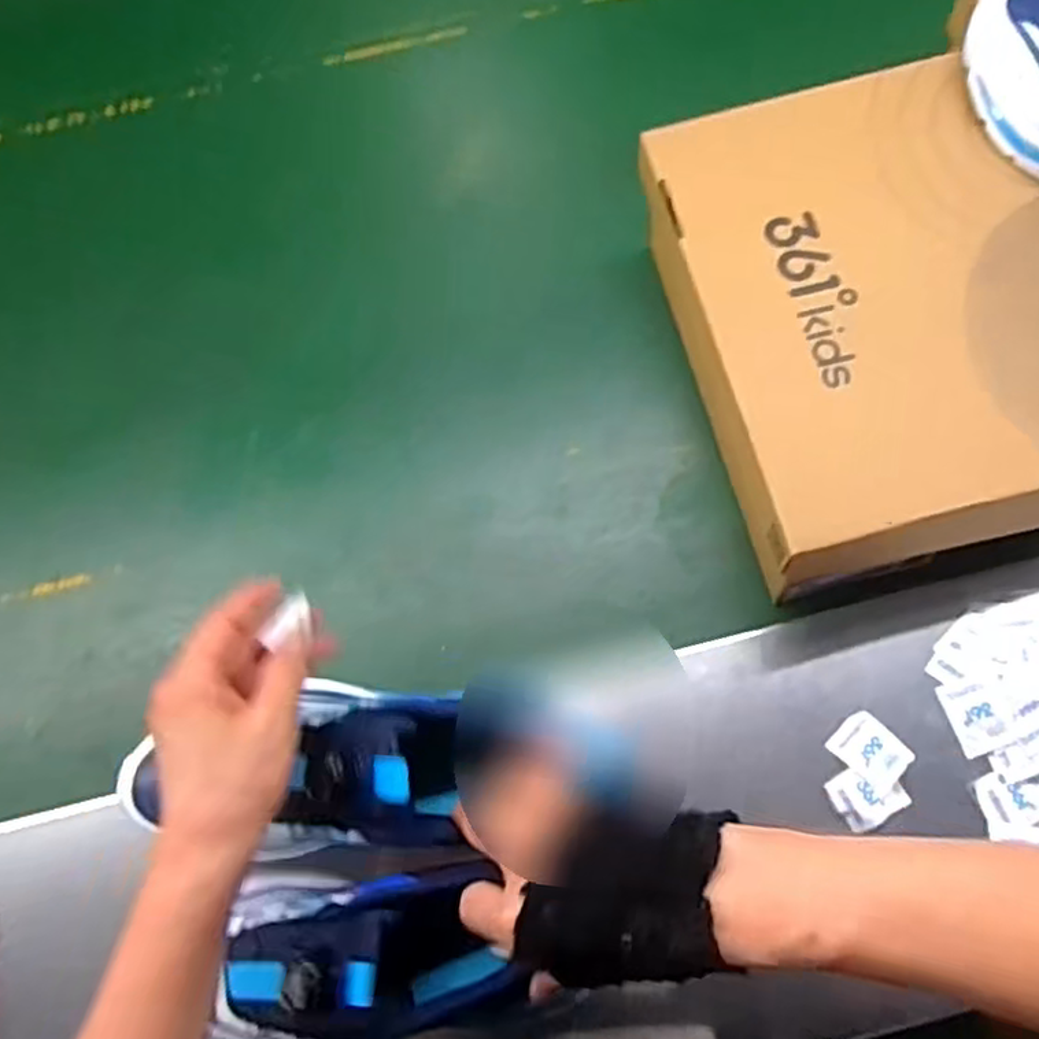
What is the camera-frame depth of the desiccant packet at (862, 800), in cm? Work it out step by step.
Edge pixels: (846, 826), (903, 785)
Real size across the line of sight ≈ 4.2 cm
Size in the image = √((903 − 846)² + (826 − 785)²) = 70 px
Focal length ≈ 850 px
Depth = focal length × real size / size in the image = 850 × 4.2 / 70 = 51.0 cm
